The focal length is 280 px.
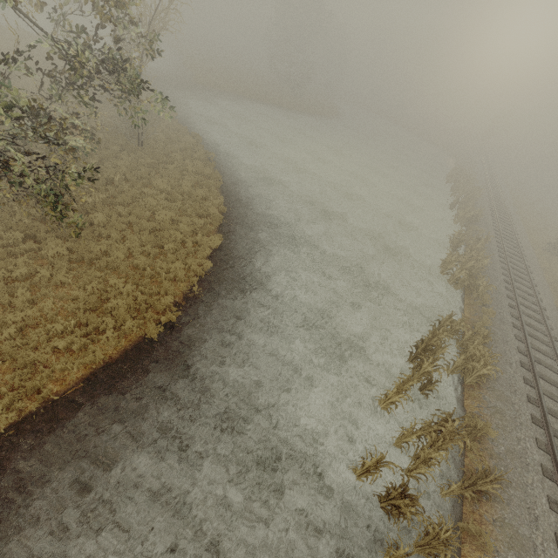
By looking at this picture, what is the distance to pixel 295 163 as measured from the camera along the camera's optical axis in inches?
1014

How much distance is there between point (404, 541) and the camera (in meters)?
7.37

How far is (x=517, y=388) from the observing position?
1159 centimetres

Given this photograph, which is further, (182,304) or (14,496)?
(182,304)

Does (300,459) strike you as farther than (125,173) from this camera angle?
No

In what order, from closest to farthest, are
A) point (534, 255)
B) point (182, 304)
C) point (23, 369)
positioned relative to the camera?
point (23, 369) → point (182, 304) → point (534, 255)

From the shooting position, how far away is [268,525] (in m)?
6.84

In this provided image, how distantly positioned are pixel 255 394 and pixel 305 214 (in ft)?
42.7

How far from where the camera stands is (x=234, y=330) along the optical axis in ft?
34.5

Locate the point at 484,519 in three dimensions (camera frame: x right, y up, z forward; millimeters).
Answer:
(5833, -6824, 7926)

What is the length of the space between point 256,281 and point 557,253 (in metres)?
31.3

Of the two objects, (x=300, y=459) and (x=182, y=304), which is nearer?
(x=300, y=459)

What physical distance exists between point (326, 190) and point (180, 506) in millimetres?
21903

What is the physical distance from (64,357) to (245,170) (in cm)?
1711

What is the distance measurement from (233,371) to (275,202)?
12.6 m

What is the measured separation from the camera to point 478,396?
36.7ft

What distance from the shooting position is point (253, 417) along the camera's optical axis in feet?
28.0

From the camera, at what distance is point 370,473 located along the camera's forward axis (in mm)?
7387

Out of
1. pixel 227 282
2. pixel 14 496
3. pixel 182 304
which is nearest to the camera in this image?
pixel 14 496

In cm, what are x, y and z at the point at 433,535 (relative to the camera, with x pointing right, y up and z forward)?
(370, -614, 667)

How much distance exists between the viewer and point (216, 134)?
24750 mm
